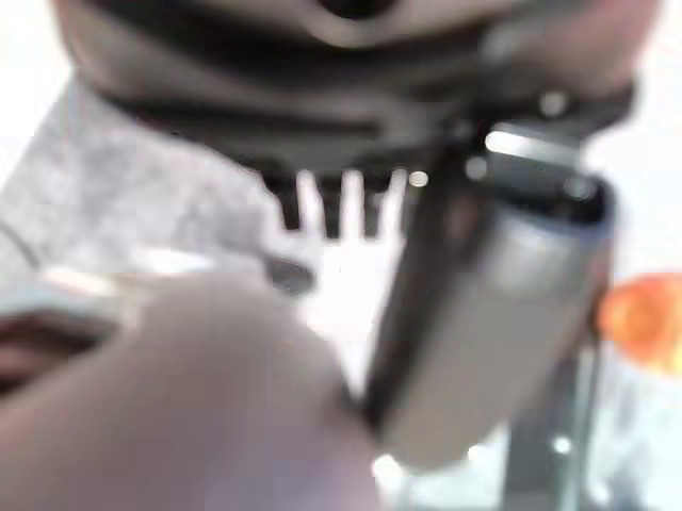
What's the camera's distance to the spot at pixel (620, 435)? No need to be exact.
Answer:
0.40 m
The spot at pixel (166, 223) — depth? No need to be exact.
Answer:
0.51 m
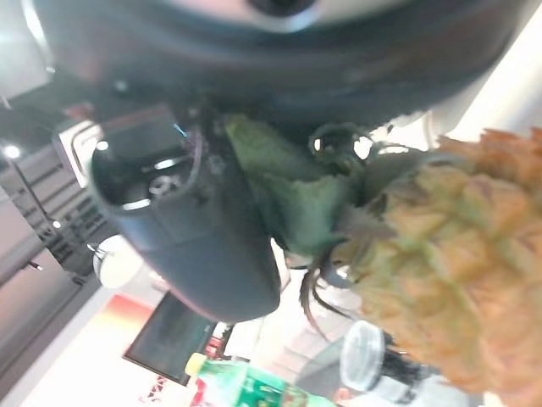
What's the camera's distance to the spot at pixel (422, 295)? No need to be exact.
Answer:
0.07 m
The spot at pixel (246, 222) — depth? No need to be exact.
Answer:
0.07 m
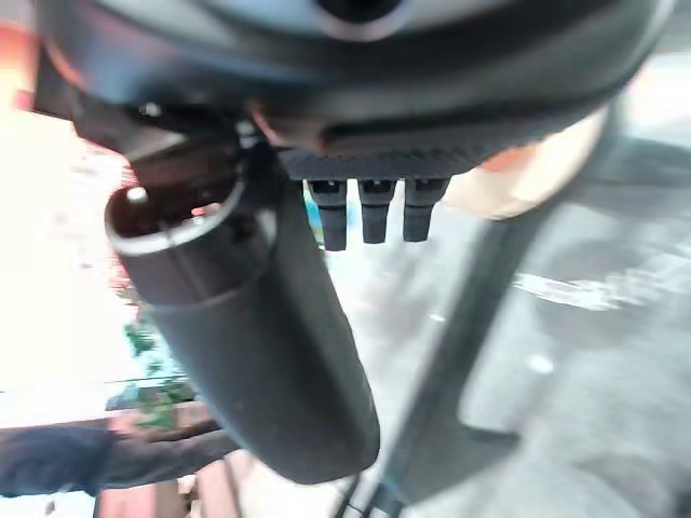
What's the camera's distance to the spot at pixel (312, 315)? No need to be exact.
Answer:
0.07 m
The spot at pixel (553, 144) — depth? No need to be exact.
Answer:
0.33 m
